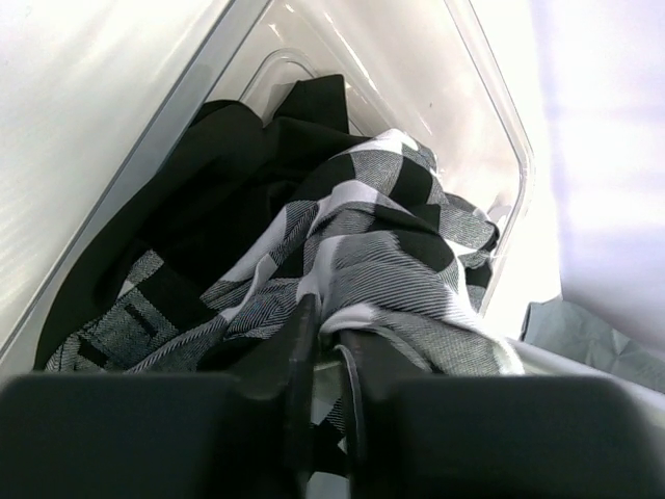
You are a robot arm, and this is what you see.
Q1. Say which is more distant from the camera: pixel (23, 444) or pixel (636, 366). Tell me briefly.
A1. Comparing pixel (23, 444) with pixel (636, 366), the object at greater depth is pixel (636, 366).

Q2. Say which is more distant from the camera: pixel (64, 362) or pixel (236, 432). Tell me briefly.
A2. Comparing pixel (64, 362) with pixel (236, 432), the object at greater depth is pixel (64, 362).

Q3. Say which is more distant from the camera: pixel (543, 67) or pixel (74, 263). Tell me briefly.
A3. Comparing pixel (543, 67) with pixel (74, 263), the object at greater depth is pixel (543, 67).

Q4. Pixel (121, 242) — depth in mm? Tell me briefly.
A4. In this image, the depth of pixel (121, 242) is roughly 151 millimetres.

